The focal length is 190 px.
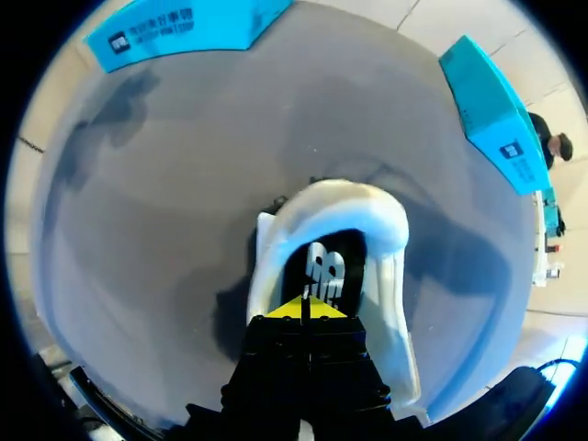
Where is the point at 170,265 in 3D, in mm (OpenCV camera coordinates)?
(-132, 38, 151)

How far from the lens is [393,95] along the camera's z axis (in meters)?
0.218

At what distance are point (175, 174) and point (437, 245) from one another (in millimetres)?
315

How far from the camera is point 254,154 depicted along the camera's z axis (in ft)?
0.571

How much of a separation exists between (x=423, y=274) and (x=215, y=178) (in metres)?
0.253

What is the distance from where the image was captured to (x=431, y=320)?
7.87 inches

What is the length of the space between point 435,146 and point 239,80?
28.6 cm

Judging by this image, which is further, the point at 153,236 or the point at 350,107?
the point at 350,107

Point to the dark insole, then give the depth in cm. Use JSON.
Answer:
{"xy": [323, 271], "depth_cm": 12.4}

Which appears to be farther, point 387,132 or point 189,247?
point 387,132

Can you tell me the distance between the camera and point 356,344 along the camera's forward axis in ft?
0.219

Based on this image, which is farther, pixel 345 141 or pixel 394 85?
pixel 394 85

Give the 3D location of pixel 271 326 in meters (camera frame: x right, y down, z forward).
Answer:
(-0.016, 0.045, 0.078)

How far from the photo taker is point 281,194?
0.176 meters

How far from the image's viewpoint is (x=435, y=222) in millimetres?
210

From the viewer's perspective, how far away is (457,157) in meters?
0.234

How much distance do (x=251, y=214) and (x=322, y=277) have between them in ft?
0.288

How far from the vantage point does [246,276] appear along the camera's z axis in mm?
165
